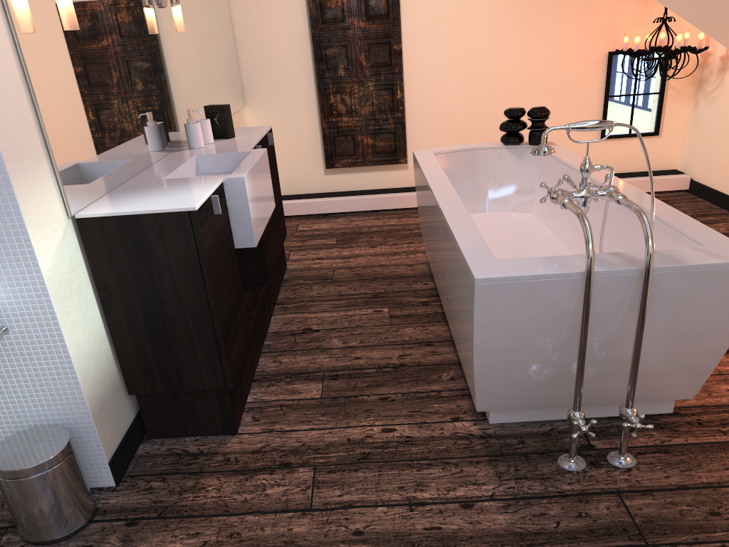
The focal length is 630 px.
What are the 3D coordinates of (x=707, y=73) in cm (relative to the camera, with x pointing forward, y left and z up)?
(459, -250, 164)

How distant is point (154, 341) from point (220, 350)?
0.22m

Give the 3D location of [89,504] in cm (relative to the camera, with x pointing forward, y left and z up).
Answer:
(191, 83, -62)

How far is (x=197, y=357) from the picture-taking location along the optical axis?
2.11 m

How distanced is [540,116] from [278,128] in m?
2.22

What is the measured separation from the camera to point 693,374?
6.62ft

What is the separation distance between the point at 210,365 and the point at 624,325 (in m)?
1.32

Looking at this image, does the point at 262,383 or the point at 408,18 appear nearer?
the point at 262,383

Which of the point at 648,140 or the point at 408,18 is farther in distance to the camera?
the point at 648,140

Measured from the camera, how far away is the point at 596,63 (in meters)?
4.74

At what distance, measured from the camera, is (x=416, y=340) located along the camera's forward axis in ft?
9.39

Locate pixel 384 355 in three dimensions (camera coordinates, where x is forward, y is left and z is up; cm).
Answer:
(276, -9, -25)

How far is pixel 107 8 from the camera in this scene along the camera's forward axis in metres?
2.29

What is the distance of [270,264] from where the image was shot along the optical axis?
10.3 ft

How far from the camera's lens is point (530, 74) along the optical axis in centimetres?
477

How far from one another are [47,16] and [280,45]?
120 inches

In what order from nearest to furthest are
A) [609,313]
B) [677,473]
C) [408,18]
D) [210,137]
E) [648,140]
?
1. [609,313]
2. [677,473]
3. [210,137]
4. [408,18]
5. [648,140]

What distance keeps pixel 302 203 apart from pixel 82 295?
3.10 metres

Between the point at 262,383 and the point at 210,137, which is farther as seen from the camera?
the point at 210,137

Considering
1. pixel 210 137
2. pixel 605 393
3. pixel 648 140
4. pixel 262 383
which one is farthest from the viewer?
pixel 648 140

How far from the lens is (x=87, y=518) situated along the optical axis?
1904mm

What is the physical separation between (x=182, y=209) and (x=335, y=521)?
3.37ft

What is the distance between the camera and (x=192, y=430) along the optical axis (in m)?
2.27
